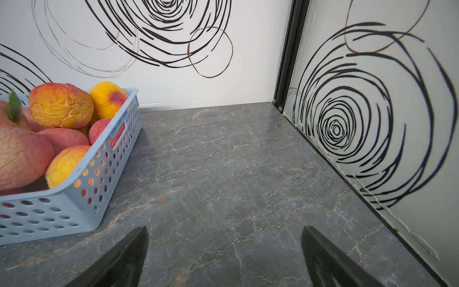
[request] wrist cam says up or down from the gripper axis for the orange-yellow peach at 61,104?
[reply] up
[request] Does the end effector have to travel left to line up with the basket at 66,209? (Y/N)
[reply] Y
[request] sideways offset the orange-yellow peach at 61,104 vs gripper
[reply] 9 inches left
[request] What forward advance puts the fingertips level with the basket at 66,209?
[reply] 2 inches
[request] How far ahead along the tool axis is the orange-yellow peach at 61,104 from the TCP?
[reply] 6 inches
